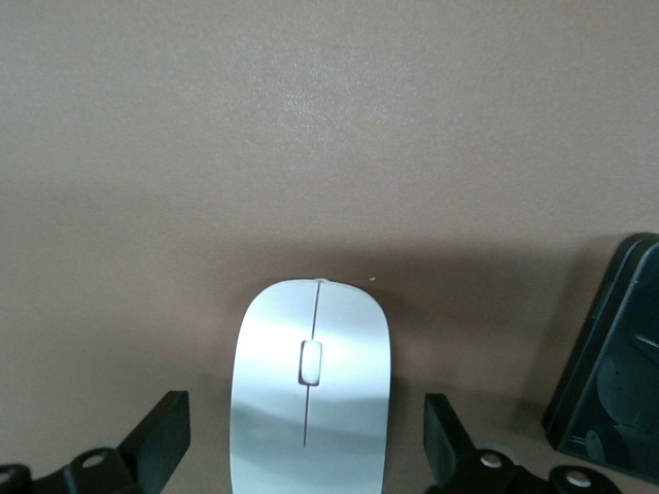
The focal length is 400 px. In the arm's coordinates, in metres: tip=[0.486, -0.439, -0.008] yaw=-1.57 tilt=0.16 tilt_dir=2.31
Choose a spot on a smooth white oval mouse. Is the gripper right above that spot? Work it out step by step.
Smooth white oval mouse: pixel (312, 386)
Spot straight below the gripper: (307, 402)
Gap right in the picture ~ 0.006 m
Gap up in the picture ~ 0.017 m
Picture right, in the arm's axes = (cos(yaw), sin(yaw)) = (cos(-1.57), sin(-1.57)) = (0.001, -1.000)
Picture up, in the arm's axes = (-sin(yaw), cos(yaw)) = (1.000, 0.001)
Move = gap right * picture right + gap up * picture up = 0.006 * (0.001, -1.000) + 0.017 * (1.000, 0.001) = (0.017, -0.006) m
New position = tip + move = (0.486, -0.439) + (0.017, -0.006) = (0.503, -0.445) m
Length of the move = sqrt(0.017**2 + (-0.006)**2) = 0.018 m
Lined up (within 0.02 m)? 0.018 < 0.02, so yes
